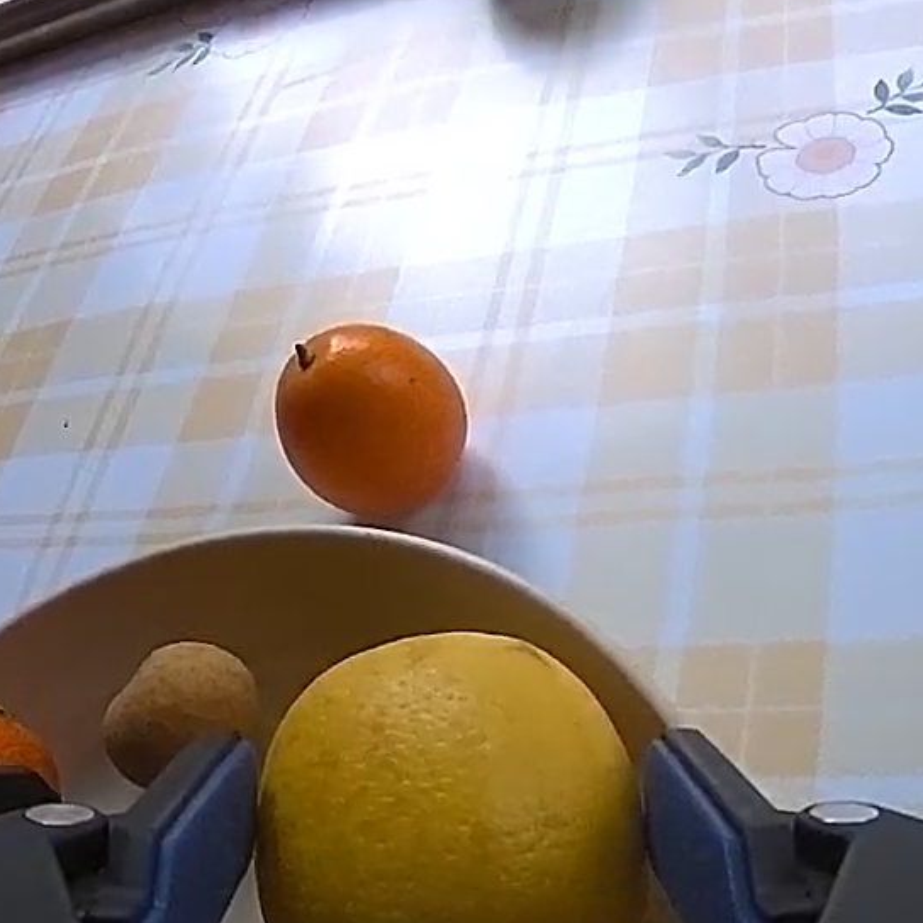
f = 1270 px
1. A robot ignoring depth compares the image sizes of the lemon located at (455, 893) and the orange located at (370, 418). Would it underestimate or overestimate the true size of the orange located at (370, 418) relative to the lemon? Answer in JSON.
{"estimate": "underestimate"}
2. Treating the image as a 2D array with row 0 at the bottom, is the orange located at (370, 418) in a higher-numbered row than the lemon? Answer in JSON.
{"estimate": "yes"}
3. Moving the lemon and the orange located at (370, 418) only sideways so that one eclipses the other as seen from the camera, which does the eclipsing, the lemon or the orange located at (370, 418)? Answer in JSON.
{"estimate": "the lemon"}
